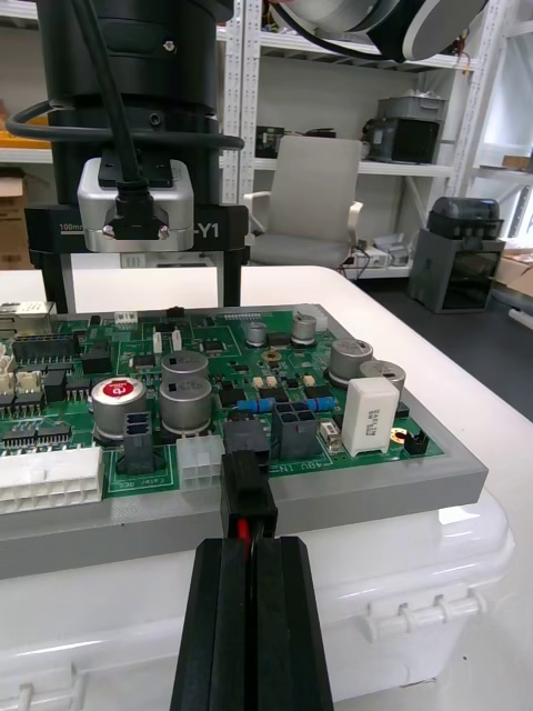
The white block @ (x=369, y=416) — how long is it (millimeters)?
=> about 24 mm
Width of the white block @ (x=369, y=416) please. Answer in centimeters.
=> about 1.6 cm
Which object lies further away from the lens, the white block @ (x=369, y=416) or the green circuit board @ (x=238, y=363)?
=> the green circuit board
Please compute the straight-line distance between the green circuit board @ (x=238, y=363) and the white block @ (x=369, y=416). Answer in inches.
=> about 3.2 in
